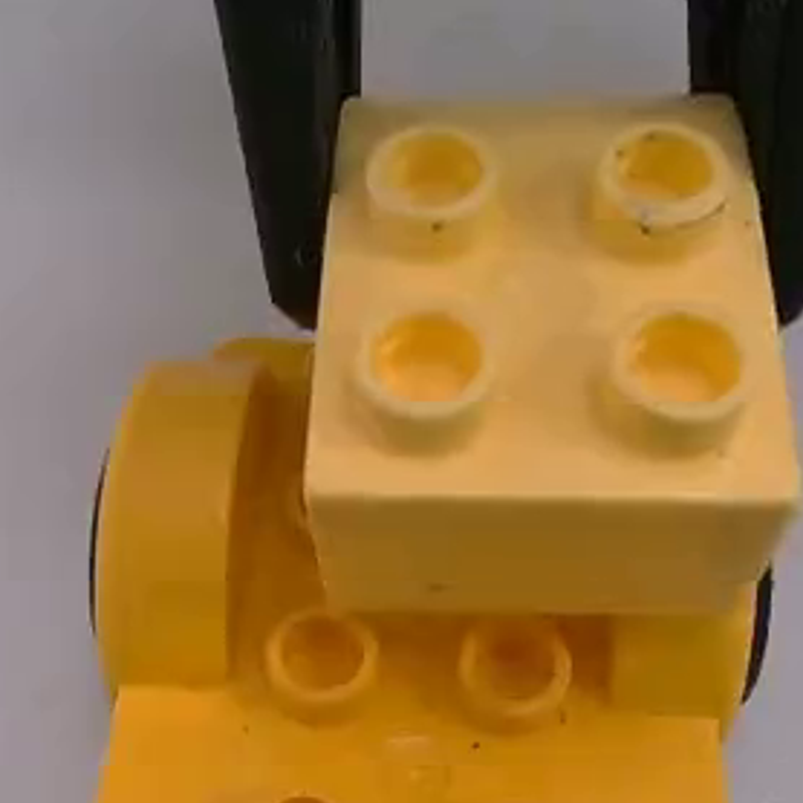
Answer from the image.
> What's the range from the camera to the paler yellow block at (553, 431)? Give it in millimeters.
Roughly 73 mm.
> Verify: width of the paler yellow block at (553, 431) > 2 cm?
yes
